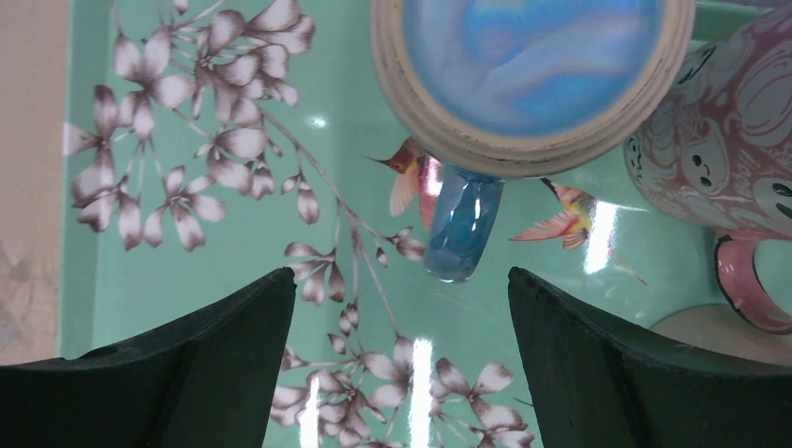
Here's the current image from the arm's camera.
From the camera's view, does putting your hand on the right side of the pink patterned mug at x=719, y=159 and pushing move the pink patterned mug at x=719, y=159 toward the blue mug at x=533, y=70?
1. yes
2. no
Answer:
1
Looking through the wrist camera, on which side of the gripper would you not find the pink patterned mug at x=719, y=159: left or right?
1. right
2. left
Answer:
2
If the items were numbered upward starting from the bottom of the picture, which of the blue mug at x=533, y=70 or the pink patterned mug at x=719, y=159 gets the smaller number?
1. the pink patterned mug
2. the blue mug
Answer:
1
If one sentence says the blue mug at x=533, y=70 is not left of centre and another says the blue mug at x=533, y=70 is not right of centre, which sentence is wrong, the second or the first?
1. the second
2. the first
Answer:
1
